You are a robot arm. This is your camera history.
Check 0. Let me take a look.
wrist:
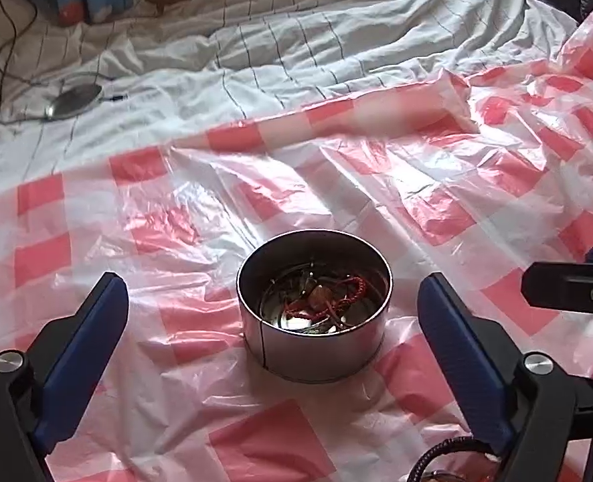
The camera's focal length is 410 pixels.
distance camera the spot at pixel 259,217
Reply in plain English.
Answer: The camera's distance to the spot at pixel 259,217 comes out to 0.369 metres.
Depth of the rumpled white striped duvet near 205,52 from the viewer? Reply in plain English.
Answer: Looking through the camera, the rumpled white striped duvet near 205,52 is about 0.664 metres away.
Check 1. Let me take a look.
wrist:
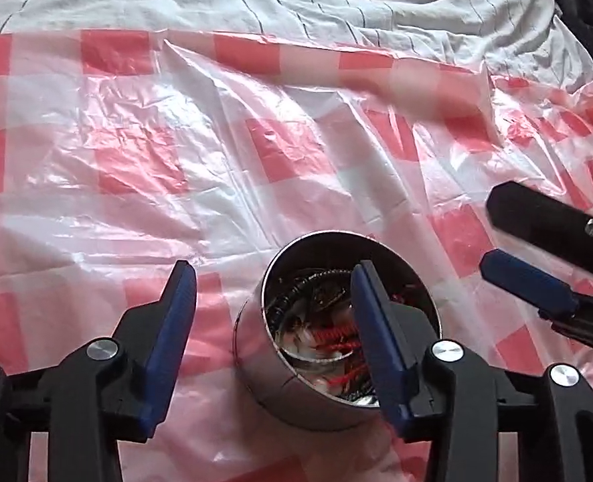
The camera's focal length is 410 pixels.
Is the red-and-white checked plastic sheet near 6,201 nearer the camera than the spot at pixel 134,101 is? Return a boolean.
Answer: True
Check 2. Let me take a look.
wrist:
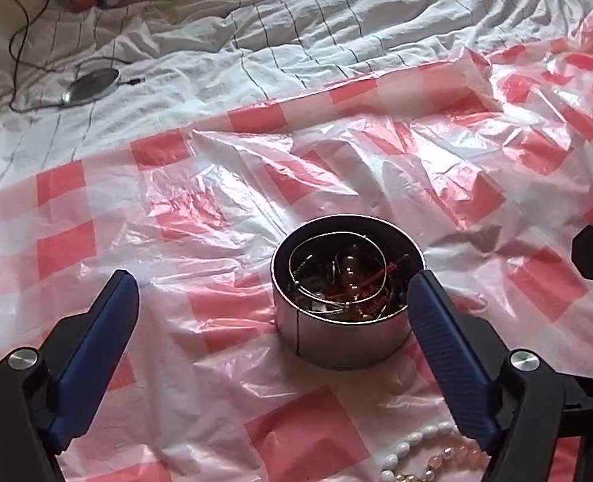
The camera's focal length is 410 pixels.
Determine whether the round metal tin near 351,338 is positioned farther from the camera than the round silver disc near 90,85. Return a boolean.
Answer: False
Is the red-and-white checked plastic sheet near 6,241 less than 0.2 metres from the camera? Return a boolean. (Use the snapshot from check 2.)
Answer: False
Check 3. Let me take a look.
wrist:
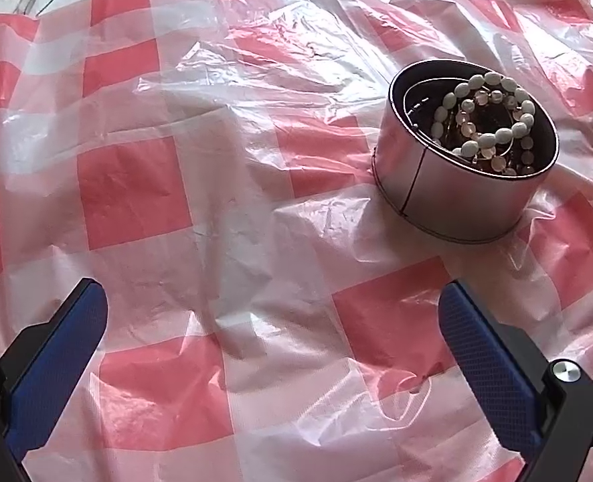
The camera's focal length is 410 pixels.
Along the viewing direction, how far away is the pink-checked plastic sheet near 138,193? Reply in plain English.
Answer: The distance from the camera to the pink-checked plastic sheet near 138,193 is 0.204 metres.
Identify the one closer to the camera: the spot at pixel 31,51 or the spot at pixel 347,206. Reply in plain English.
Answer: Of the spot at pixel 31,51 and the spot at pixel 347,206, the lower depth value goes to the spot at pixel 347,206.
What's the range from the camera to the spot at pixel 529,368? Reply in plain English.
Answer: The spot at pixel 529,368 is at a depth of 0.076 metres.
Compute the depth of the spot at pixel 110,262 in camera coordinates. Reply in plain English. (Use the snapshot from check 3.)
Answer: Measured from the camera, the spot at pixel 110,262 is 0.193 metres away.
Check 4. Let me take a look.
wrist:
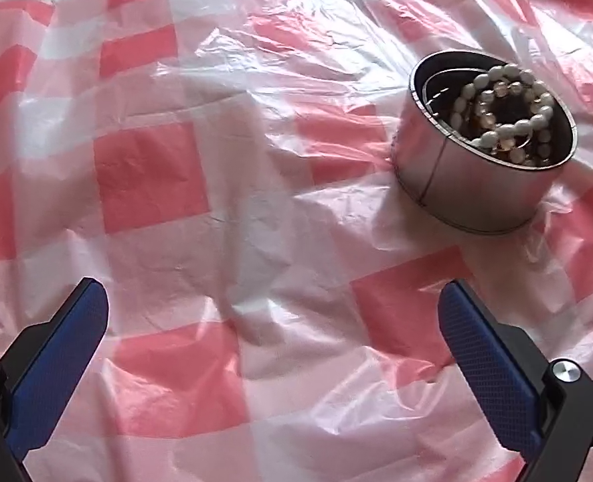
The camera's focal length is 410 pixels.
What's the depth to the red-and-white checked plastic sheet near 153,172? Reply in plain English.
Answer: Relative to the camera, the red-and-white checked plastic sheet near 153,172 sits at a depth of 0.204 metres.
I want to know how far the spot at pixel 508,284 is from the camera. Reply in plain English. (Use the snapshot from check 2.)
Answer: Along the camera's viewing axis, the spot at pixel 508,284 is 0.276 metres out.
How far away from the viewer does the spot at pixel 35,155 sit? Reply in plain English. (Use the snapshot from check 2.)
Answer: The spot at pixel 35,155 is at a depth of 0.437 metres.
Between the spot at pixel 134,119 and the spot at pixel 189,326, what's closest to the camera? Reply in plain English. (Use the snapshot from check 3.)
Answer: Of the spot at pixel 134,119 and the spot at pixel 189,326, the shallower in depth is the spot at pixel 189,326.
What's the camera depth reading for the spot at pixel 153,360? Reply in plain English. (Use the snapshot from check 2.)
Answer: The spot at pixel 153,360 sits 0.253 metres from the camera.
